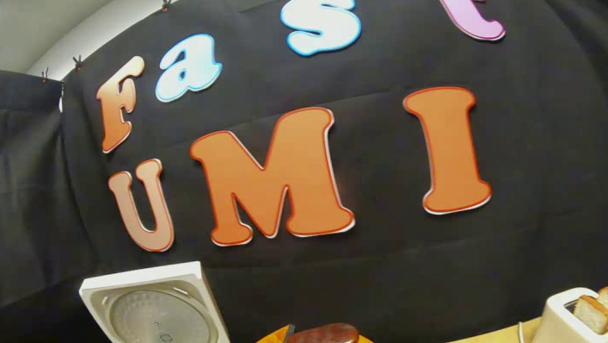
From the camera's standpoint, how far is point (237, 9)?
0.664 meters

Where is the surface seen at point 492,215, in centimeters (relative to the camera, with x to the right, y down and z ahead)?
(41.5, 9.5, 49.7)

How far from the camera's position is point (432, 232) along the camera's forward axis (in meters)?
0.533

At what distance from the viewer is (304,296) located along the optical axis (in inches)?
23.95

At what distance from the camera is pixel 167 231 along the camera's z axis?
2.383 feet

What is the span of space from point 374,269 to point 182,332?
42.8 centimetres

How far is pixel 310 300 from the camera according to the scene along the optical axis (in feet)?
1.984

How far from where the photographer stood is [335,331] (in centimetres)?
9.7

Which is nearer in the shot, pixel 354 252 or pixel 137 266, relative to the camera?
pixel 354 252

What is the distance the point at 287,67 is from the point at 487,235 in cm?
63.3

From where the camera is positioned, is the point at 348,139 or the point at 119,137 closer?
the point at 348,139

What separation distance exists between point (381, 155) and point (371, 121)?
0.284ft

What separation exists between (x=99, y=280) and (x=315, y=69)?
64.6 centimetres

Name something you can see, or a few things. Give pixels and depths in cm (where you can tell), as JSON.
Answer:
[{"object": "white rice cooker", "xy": [162, 319], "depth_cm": 34.7}, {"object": "white toaster", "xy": [577, 341]}]

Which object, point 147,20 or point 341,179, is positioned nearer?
point 341,179

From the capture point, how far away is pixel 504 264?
1.577ft

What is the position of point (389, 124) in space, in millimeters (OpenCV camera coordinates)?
(181, -116, 559)

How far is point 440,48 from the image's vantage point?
52.8 cm
